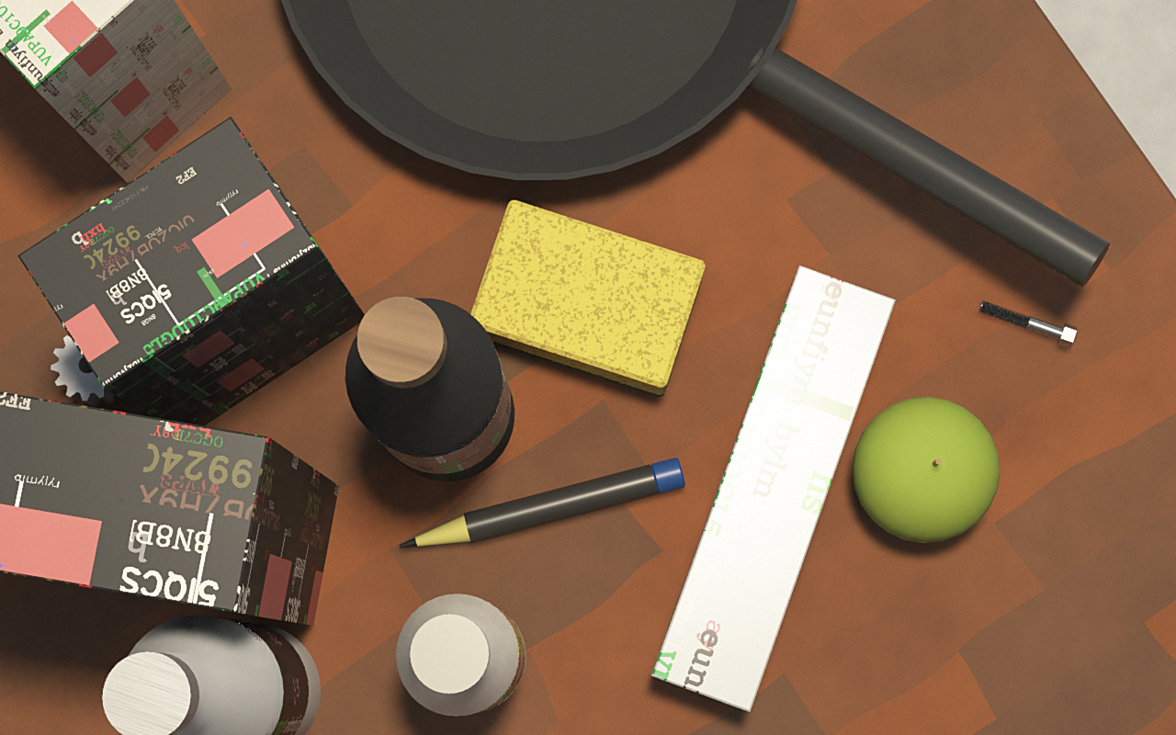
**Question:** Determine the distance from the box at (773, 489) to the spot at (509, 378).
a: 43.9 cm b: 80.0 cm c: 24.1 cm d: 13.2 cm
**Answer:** d

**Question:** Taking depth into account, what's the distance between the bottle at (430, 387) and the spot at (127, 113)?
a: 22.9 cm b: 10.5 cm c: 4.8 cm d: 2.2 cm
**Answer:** a

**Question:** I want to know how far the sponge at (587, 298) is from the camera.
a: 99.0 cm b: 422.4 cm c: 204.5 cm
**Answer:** a

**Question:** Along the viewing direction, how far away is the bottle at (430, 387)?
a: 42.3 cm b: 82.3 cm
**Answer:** b

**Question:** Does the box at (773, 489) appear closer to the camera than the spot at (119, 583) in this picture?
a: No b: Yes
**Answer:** a

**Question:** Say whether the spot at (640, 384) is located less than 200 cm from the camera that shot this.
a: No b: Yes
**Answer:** b

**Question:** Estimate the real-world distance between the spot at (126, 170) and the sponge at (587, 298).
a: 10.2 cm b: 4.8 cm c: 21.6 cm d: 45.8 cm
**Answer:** c

